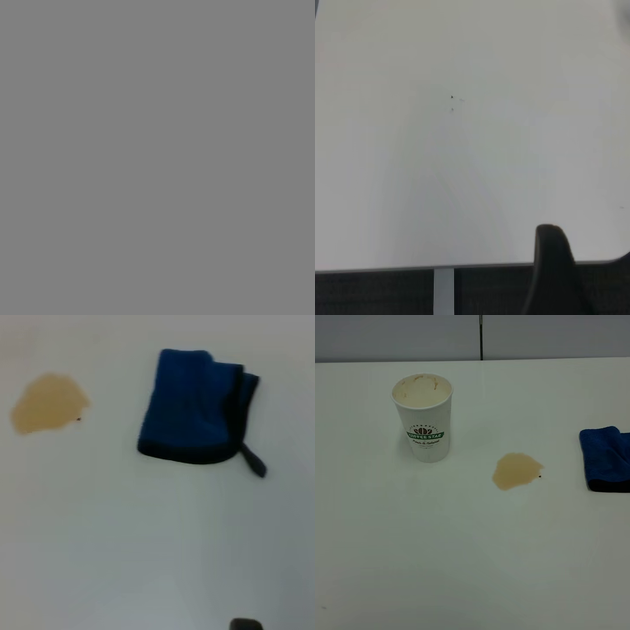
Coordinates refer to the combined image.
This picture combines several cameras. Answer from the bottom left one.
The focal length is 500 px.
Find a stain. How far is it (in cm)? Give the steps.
Position in the image: (49, 403)
Edge pixels: (11, 420), (80, 388)
Span in the image = √((80 - 11)² + (420 - 388)²) = 76 px
True span ≈ 8.0 cm
Depth = focal length · true span / span in the image = 500 · 8.0 / 76 = 52.6 cm
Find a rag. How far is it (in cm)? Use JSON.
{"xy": [195, 419], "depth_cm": 51.4}
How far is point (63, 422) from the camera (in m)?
0.529
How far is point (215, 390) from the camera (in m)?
0.524
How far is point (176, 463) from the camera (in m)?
0.507
